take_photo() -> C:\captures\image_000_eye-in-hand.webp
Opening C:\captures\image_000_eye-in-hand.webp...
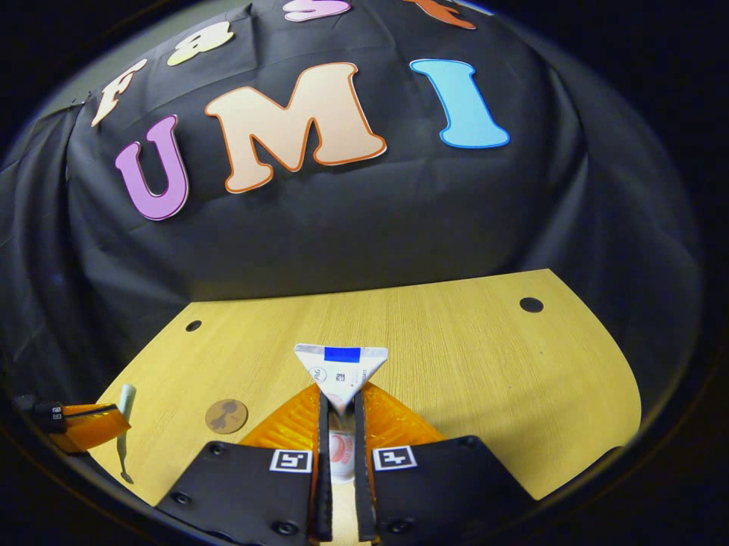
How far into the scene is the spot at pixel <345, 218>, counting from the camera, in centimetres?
51.5
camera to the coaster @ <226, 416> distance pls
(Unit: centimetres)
28.6
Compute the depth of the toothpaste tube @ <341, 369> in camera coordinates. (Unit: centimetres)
12.5
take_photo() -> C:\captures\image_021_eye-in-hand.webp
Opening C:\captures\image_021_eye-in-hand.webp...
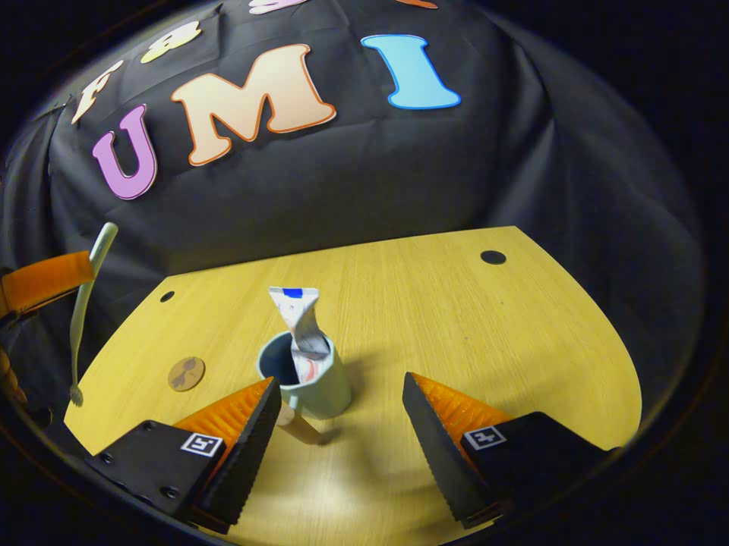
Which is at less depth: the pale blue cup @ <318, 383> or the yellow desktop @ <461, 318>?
pale blue cup
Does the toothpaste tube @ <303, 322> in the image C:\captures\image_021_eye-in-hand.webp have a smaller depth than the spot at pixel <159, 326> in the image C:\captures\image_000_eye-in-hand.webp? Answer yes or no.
yes
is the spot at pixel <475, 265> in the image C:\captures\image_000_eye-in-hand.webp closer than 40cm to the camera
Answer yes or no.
no
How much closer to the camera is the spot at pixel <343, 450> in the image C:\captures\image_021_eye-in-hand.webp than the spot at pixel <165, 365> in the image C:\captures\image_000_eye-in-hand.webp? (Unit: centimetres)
20.6
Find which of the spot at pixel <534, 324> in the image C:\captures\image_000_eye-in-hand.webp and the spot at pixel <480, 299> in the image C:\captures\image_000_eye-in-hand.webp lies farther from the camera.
spot at pixel <480, 299> in the image C:\captures\image_000_eye-in-hand.webp
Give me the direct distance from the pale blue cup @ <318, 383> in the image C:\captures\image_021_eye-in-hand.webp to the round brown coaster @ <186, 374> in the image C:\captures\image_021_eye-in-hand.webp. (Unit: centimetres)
29.7
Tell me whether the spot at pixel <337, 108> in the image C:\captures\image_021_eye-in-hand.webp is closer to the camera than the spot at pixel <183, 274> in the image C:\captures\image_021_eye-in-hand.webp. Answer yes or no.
yes
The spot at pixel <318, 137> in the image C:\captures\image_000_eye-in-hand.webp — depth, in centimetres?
42.2
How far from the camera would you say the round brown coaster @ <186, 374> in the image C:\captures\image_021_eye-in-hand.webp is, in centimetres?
29.8
